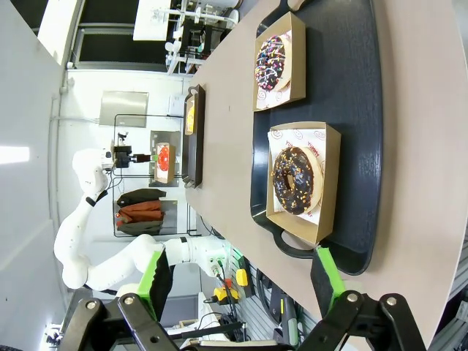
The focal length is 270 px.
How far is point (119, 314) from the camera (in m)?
0.089
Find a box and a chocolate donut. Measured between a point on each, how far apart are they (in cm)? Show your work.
Box: pixel (309, 232), depth ≈ 33.4 cm
Chocolate donut: pixel (296, 175), depth ≈ 33.9 cm
Difference in the image plane ≈ 7.7 cm
Depth difference = 33.9 − 33.4 = 0.5 cm
Distance = √(difference in the image plane² + depth difference²) = √(7.7² + 0.5²) = 7.7 cm
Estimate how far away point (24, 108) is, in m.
2.379
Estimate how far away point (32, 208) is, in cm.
276.0
